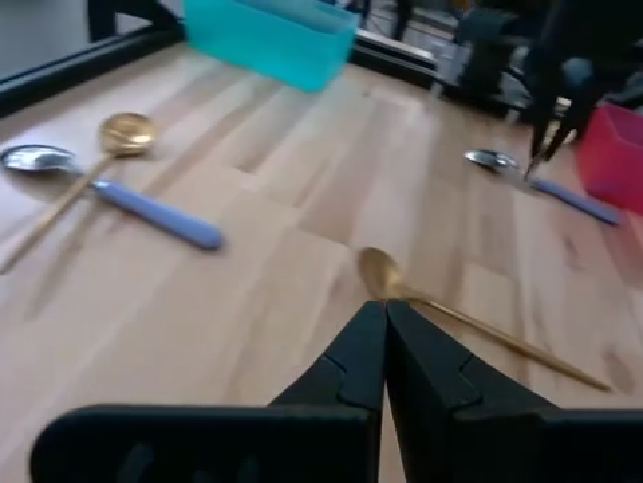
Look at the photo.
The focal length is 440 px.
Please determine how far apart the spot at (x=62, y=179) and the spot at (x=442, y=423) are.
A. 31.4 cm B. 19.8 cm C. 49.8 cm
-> A
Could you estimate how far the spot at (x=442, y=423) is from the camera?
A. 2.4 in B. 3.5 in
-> A
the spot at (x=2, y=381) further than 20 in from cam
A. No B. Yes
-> A
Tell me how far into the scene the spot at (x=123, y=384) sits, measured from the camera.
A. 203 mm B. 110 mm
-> A
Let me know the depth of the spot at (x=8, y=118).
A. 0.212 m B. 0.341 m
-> B
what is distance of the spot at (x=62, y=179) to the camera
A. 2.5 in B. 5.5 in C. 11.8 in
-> C
